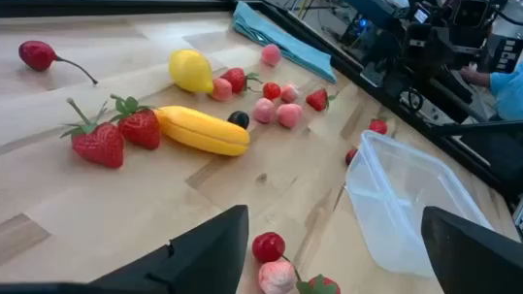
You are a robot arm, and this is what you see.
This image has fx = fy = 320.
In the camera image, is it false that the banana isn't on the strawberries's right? yes
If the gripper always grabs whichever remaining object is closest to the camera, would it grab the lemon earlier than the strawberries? no
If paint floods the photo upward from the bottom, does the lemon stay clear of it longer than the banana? yes
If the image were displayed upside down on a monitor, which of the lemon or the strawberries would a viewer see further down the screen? the lemon
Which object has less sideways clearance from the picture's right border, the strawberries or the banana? the banana
